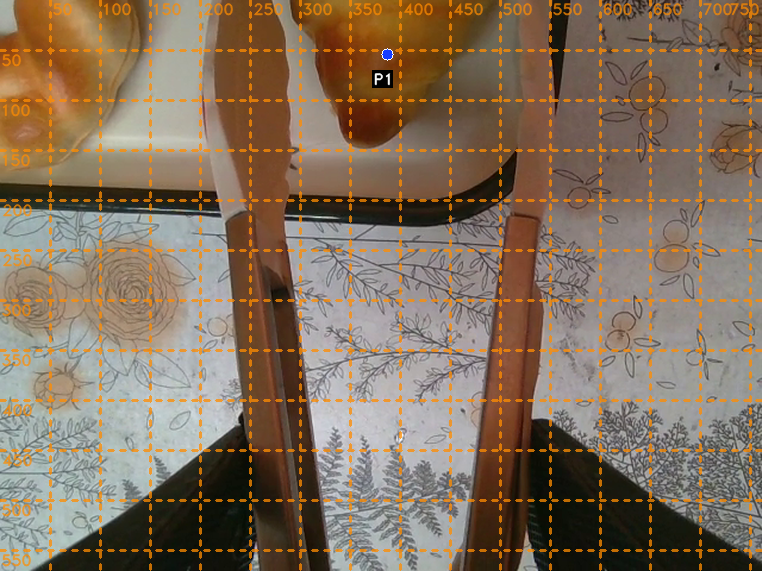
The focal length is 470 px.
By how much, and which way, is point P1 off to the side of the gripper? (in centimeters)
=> 0.1 centimetres to the left
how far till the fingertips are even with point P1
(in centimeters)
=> roughly 7.6 centimetres
